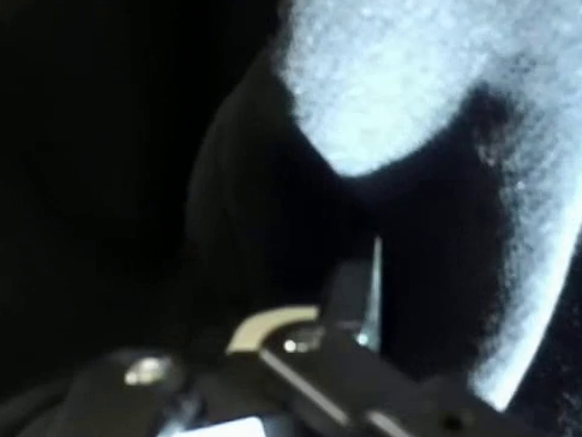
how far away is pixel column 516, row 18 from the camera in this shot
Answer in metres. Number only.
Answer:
0.145
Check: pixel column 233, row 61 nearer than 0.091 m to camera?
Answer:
no
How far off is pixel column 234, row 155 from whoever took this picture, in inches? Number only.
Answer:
6.2
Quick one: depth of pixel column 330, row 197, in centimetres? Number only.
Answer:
15.6
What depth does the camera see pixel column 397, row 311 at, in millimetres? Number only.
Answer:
160
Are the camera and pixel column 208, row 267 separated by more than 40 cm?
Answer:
no
